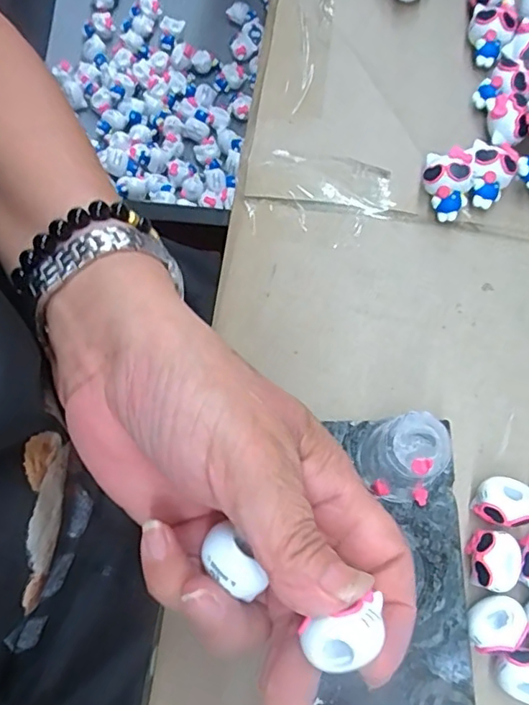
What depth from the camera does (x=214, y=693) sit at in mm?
230

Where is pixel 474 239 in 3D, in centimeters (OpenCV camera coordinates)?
(11.4, -6.0, 29.1)

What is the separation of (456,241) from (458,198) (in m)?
0.02

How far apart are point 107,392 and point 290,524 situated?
73 millimetres

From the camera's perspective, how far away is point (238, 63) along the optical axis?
24.37 inches

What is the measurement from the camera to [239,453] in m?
0.16

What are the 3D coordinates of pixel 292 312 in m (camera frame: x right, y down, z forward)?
(0.016, -0.019, 0.282)

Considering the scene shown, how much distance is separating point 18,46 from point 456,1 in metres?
0.26

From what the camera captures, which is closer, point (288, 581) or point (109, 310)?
point (288, 581)

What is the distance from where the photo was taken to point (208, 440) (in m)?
0.16

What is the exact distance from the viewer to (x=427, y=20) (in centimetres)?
33.9

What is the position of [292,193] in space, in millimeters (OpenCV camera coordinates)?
(17, -84, 301)

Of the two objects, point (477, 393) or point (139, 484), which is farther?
point (477, 393)

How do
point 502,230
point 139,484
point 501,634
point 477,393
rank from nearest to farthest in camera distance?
1. point 139,484
2. point 501,634
3. point 477,393
4. point 502,230

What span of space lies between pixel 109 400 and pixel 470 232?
0.21 m

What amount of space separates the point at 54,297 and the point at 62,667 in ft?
0.62

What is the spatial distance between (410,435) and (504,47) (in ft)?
0.81

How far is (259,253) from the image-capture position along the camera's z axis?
29.3 centimetres

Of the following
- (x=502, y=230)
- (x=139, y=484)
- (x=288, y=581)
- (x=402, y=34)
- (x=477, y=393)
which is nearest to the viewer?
(x=288, y=581)

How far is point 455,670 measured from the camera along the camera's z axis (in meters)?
0.21

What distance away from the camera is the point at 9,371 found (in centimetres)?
18.6

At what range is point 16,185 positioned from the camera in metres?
0.25
